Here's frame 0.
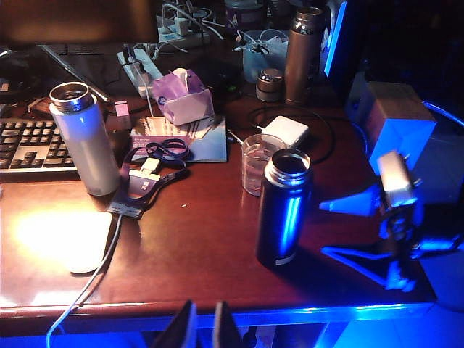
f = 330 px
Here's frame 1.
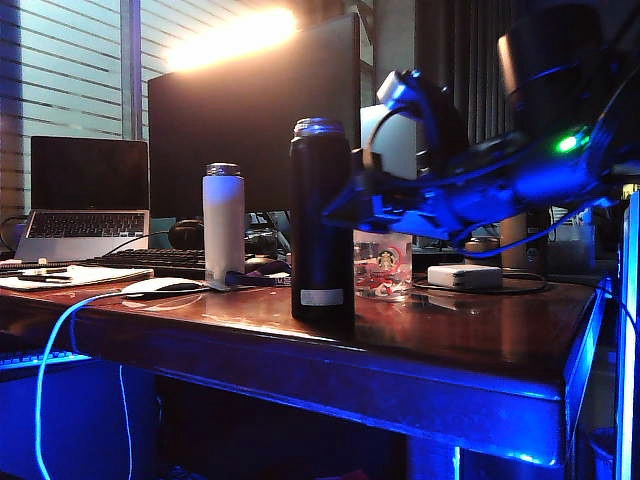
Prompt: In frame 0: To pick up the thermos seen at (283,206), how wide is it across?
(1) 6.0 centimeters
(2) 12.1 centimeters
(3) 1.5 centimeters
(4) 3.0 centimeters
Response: 1

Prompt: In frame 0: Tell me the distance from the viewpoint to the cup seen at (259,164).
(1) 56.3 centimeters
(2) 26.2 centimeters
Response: 1

